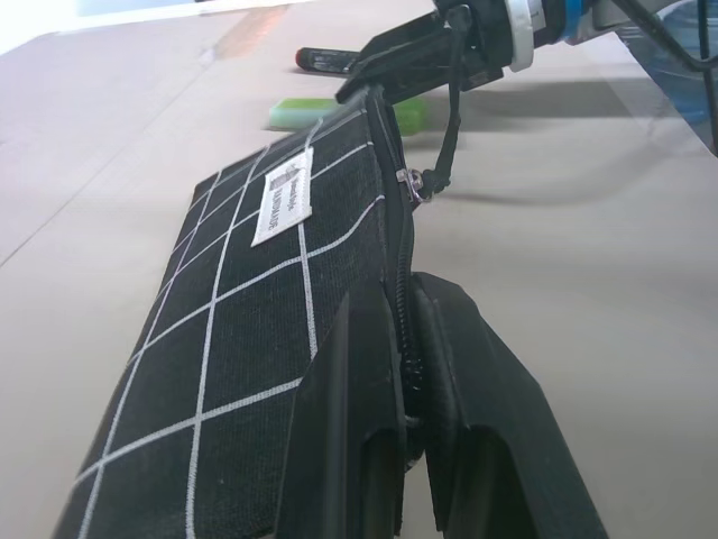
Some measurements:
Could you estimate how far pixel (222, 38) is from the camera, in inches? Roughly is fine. Relative to the camera, pixel (222, 38) sits at a depth of 22 inches.
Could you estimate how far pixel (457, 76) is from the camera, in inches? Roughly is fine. Relative to the camera, pixel (457, 76) sits at a depth of 9 inches.
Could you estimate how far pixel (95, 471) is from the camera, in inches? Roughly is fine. Relative to the camera, pixel (95, 471) sits at a depth of 5 inches.
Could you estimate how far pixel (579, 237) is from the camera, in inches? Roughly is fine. Relative to the camera, pixel (579, 237) sits at a depth of 9 inches.
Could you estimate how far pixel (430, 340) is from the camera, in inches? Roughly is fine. Relative to the camera, pixel (430, 340) sits at a depth of 3 inches.
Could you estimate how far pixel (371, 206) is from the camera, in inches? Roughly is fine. Relative to the camera, pixel (371, 206) sits at a depth of 5 inches.
